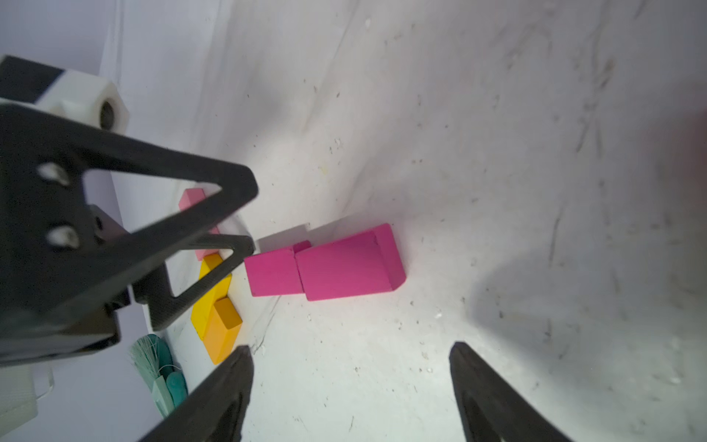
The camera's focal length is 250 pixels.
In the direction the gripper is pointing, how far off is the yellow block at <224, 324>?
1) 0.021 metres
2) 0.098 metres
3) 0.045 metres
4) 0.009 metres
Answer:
2)
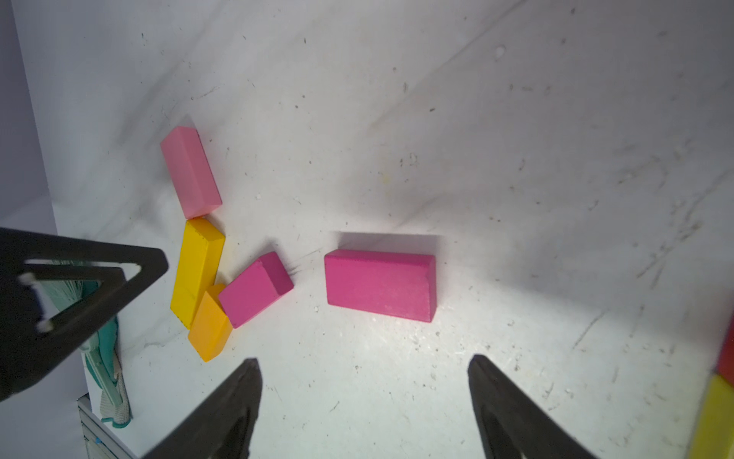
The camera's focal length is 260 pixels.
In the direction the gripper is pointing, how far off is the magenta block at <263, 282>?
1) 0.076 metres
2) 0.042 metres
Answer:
1)
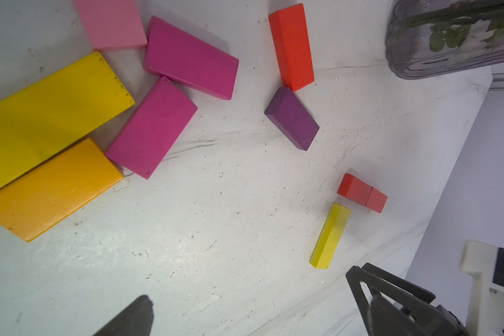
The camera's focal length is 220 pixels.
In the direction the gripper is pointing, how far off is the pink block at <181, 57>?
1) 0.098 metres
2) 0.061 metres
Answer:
1)
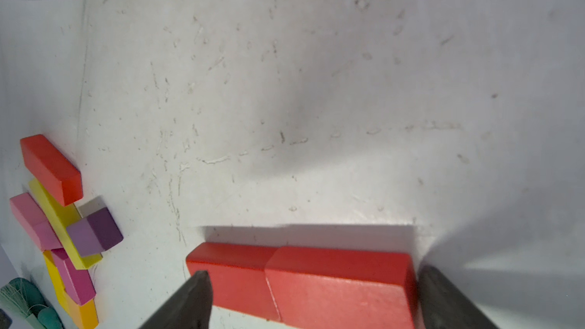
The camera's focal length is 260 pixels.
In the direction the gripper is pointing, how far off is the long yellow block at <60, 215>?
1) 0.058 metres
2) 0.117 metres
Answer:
2)
